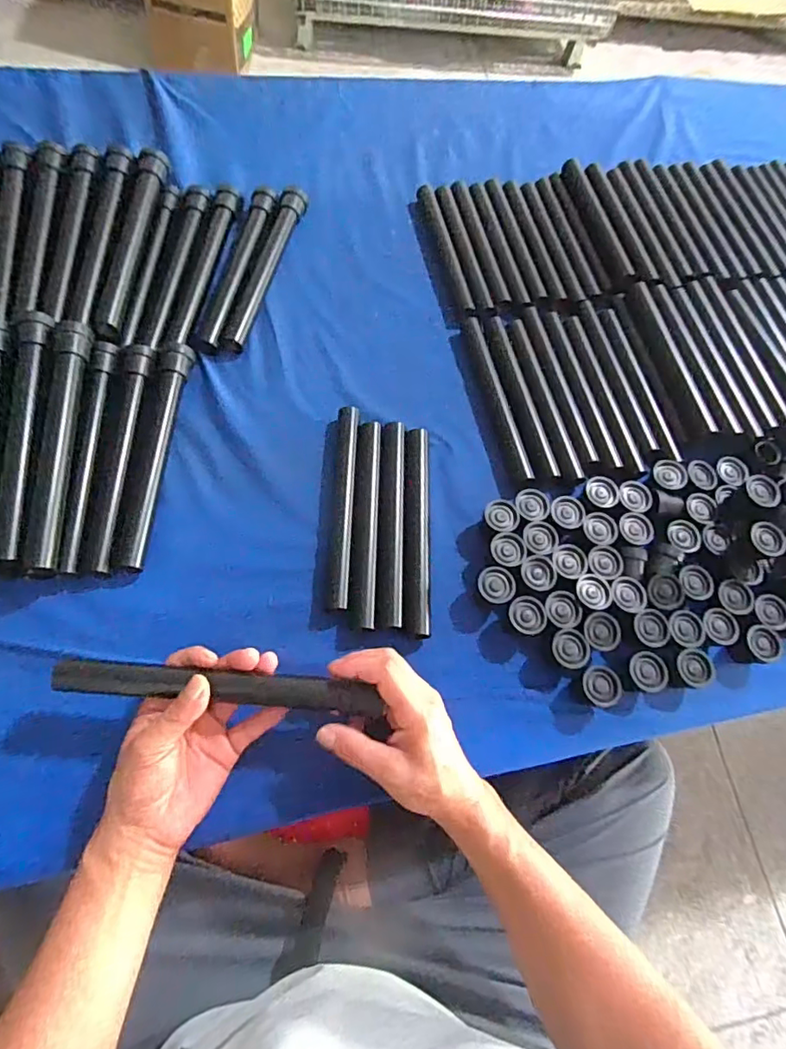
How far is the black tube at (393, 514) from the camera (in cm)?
53.8
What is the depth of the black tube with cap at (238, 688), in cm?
41.6
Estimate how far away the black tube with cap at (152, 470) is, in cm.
52.9
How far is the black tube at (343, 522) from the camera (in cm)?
53.8
